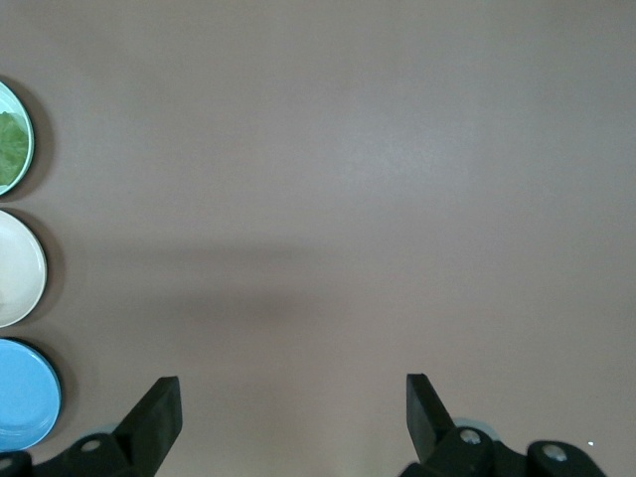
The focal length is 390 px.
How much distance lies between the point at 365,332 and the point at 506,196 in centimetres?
31.1

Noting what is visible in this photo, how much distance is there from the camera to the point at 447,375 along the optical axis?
0.638 meters

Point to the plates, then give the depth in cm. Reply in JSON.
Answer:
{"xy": [21, 268], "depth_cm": 60.6}

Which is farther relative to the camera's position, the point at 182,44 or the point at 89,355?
the point at 89,355

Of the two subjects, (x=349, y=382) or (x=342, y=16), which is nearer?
(x=342, y=16)

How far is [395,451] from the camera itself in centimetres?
65.8

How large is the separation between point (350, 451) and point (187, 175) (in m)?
0.537

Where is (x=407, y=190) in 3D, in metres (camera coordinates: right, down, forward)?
(0.137, -0.078, 0.599)

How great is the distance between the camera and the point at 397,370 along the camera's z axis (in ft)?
2.096

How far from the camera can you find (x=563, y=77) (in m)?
0.573

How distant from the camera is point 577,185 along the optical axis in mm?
594

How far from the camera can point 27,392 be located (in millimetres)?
608

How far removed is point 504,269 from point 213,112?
52.0 cm

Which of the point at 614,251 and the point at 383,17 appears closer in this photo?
the point at 383,17

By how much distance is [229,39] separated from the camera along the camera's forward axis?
57.3cm

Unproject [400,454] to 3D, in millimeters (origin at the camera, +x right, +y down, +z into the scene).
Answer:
(139, 370, 658)

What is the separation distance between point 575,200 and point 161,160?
0.652 m

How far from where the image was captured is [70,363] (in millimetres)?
642
